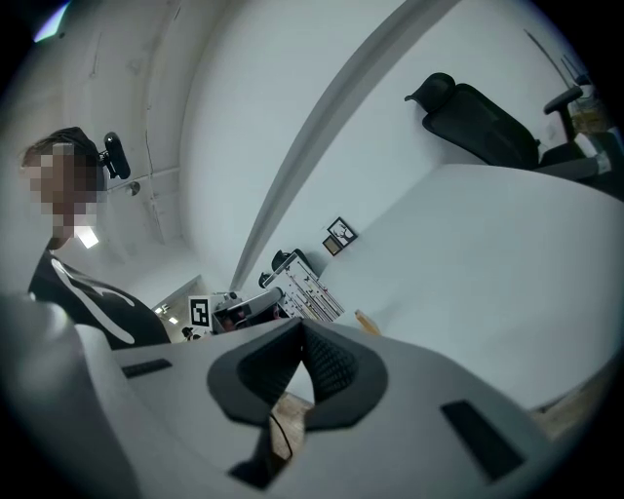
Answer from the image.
the holder at (368, 322) depth (from camera) (cm):
23.5
depth to the card at (308, 289) (cm):
26.3
the surface at (428, 187) observed depth (cm):
52.5
excess range of the surface at (190, 209) relative to the surface at (416, 260) (cm):
157.4
the card at (308, 289) to the surface at (314, 247) dist (cm):
104.0
the surface at (209, 192) observed depth (cm):
145.5
